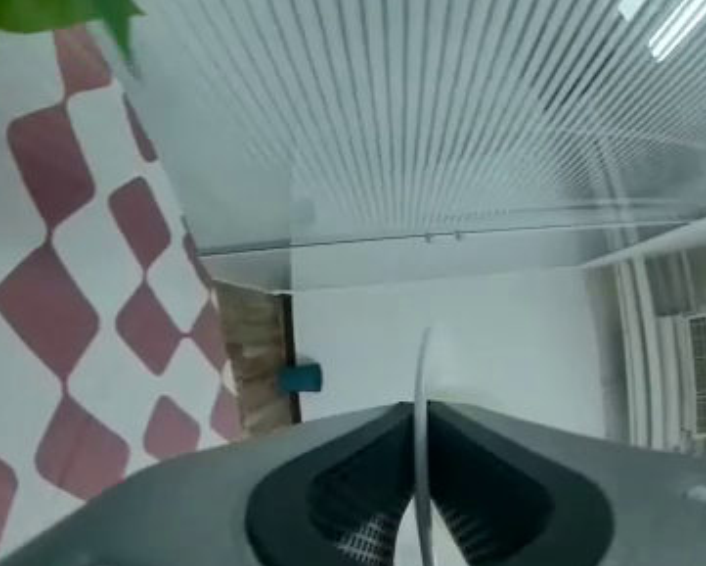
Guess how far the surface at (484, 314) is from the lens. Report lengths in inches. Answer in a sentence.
The surface at (484, 314) lies at roughly 72.7in from the camera.
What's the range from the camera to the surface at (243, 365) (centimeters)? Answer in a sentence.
Relative to the camera, the surface at (243, 365) sits at a depth of 155.0cm.
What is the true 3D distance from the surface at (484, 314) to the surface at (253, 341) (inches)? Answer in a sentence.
The surface at (484, 314) and the surface at (253, 341) sit about 57.1in from each other.
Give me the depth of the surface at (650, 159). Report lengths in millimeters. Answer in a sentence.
The range from the camera to the surface at (650, 159) is 381mm.
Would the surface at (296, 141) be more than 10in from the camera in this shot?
Yes
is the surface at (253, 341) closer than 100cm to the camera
No
